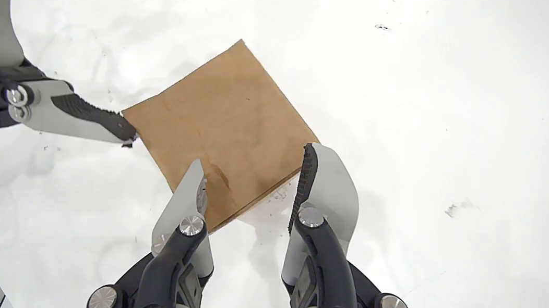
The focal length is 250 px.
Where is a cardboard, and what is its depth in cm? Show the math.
Pixel: (227, 116)
Endpoints: (186, 76), (265, 195)
Span in the image = √((265 − 186)² + (195 − 76)²) = 143 px
Real span ≈ 7.6 cm
Depth = focal length × real span ÷ span in the image = 250 × 7.6 ÷ 143 = 13.3 cm
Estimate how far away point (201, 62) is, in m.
0.237
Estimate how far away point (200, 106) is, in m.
0.132
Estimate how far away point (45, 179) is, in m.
0.260
